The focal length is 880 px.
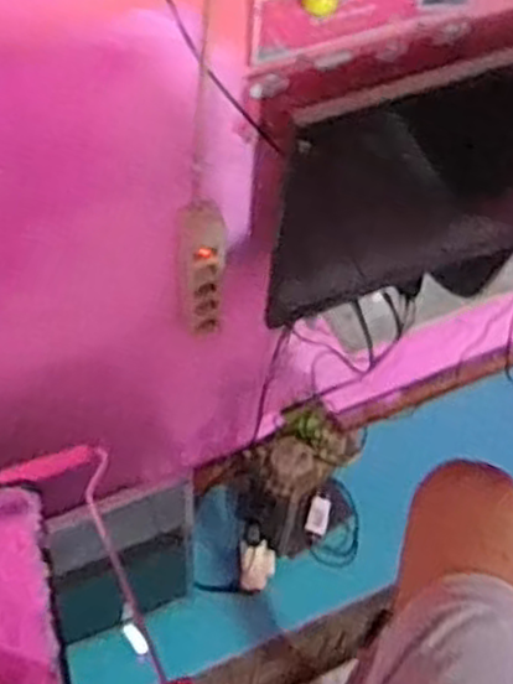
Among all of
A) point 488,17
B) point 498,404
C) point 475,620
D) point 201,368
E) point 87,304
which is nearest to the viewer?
point 475,620

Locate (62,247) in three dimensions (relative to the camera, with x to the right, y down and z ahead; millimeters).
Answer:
(-269, -133, 1214)

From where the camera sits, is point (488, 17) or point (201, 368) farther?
point (201, 368)

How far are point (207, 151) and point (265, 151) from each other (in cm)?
7.7

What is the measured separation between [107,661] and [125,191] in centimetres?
96.9

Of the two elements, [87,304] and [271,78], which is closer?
[271,78]

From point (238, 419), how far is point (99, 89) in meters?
0.95

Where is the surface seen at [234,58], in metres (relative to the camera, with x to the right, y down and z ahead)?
(-0.025, -0.324, 0.972)

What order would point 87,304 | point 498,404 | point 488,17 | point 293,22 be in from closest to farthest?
1. point 293,22
2. point 488,17
3. point 87,304
4. point 498,404

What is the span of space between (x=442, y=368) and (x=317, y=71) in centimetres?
110.3

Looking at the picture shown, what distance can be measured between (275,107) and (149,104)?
0.520ft

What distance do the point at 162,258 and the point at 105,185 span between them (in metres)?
0.19

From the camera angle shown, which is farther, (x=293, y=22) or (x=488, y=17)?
(x=488, y=17)

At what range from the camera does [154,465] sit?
1.78m

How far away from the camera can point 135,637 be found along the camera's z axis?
1766 millimetres

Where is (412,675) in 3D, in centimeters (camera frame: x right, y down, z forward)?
(10.5, 22.1, 63.6)

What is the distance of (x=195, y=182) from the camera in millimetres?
1137

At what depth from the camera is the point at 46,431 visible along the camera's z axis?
5.227 ft

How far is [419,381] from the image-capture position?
6.657 ft

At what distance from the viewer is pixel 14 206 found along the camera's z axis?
3.714 feet

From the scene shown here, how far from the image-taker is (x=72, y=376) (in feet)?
5.00

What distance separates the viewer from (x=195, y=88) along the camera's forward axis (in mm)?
994

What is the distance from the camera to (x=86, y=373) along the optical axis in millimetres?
1534
